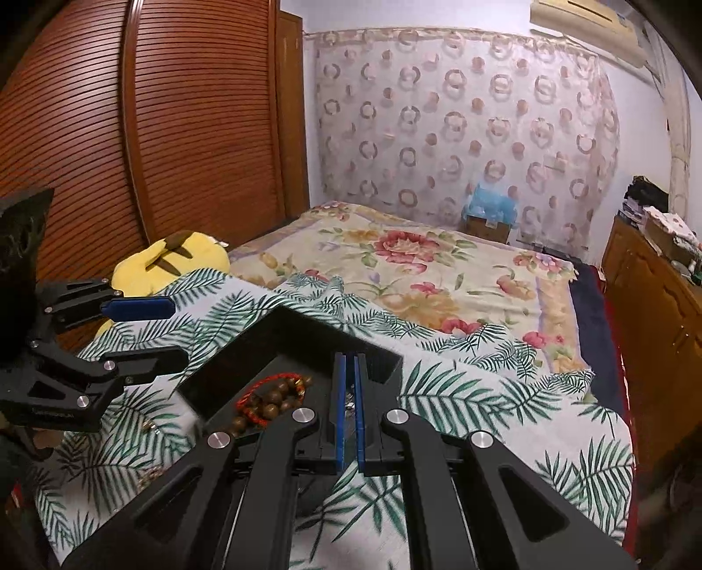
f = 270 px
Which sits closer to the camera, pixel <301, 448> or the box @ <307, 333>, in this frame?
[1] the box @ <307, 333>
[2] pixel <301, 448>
[2]
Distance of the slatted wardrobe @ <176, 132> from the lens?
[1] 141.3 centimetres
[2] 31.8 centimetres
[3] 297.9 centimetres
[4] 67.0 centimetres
[4]
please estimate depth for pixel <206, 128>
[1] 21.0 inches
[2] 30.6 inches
[2]
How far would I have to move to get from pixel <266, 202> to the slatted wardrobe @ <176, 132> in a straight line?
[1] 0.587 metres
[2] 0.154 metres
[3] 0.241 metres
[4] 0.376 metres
[1]
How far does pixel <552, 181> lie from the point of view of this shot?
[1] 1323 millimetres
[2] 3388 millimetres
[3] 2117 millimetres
[1]
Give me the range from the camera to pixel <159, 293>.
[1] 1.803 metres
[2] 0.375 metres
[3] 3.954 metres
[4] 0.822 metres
[2]
